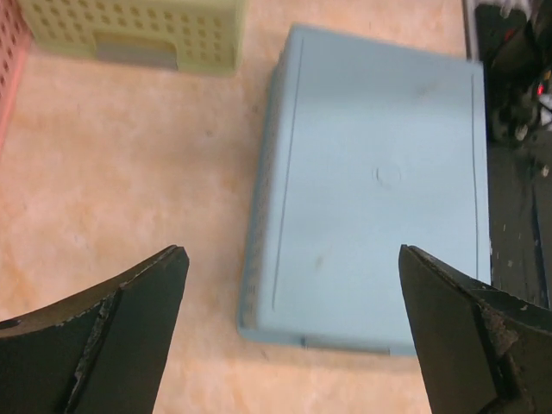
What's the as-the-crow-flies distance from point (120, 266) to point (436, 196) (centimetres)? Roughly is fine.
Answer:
roughly 29 cm
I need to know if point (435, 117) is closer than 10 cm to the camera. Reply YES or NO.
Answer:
NO
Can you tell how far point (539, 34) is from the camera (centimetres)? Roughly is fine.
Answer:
36 cm, roughly.
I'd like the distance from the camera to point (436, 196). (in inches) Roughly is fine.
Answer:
Approximately 12 in.
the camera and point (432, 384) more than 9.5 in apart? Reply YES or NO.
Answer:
NO
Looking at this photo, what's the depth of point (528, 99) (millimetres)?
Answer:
431 mm, roughly.
